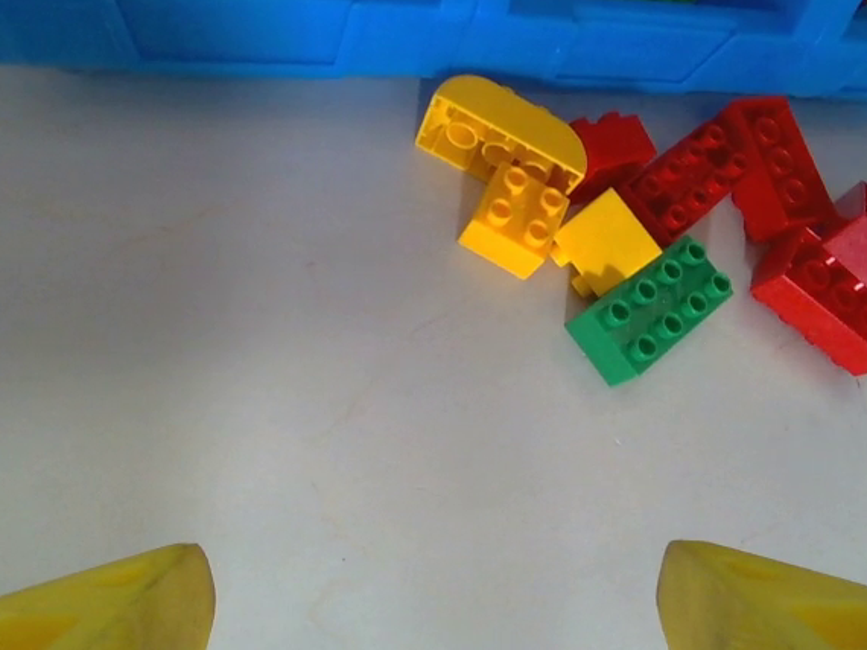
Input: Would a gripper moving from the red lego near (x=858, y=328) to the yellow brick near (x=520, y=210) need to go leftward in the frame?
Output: yes
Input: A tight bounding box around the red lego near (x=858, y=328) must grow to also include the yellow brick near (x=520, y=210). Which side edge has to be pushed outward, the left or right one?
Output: left
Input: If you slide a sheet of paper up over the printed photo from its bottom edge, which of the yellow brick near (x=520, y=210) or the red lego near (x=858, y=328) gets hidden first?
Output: the red lego
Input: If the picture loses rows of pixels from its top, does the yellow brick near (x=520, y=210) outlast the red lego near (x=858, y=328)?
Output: no
